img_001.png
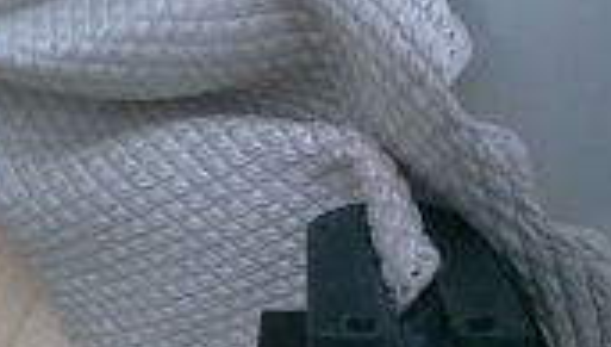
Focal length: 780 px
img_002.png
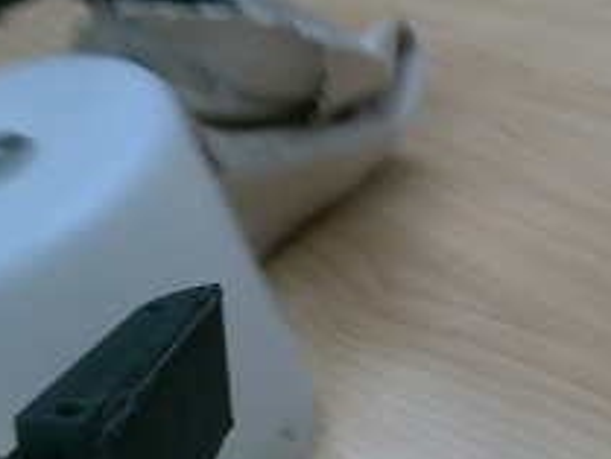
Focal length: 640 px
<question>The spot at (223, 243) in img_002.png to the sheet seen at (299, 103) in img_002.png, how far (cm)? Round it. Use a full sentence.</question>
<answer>A straight line from the spot at (223, 243) in img_002.png to the sheet seen at (299, 103) in img_002.png would be 9 centimeters long.</answer>
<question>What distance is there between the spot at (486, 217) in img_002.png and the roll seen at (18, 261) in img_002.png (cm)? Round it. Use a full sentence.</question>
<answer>The distance separating the spot at (486, 217) in img_002.png and the roll seen at (18, 261) in img_002.png is roughly 19 centimeters.</answer>
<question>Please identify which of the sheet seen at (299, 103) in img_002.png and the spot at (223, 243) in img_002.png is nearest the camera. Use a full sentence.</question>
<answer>Checking the sheet seen at (299, 103) in img_002.png against the spot at (223, 243) in img_002.png, the one with less depth is the spot at (223, 243) in img_002.png.</answer>
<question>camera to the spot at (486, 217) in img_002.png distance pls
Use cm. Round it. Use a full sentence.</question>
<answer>The camera sees the spot at (486, 217) in img_002.png at a depth of 26 centimeters.</answer>
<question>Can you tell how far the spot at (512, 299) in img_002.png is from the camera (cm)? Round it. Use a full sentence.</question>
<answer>The spot at (512, 299) in img_002.png sits 23 centimeters from the camera.</answer>
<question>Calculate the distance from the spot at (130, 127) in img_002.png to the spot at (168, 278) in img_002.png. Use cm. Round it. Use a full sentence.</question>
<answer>The spot at (130, 127) in img_002.png and the spot at (168, 278) in img_002.png are 3 centimeters apart.</answer>
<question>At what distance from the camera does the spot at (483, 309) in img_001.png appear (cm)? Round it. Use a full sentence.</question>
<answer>The estimated depth of the spot at (483, 309) in img_001.png from the camera is 8 centimeters.</answer>
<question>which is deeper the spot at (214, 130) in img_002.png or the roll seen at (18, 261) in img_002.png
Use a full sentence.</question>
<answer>Seen from the camera, of the spot at (214, 130) in img_002.png and the roll seen at (18, 261) in img_002.png the further one is the spot at (214, 130) in img_002.png.</answer>
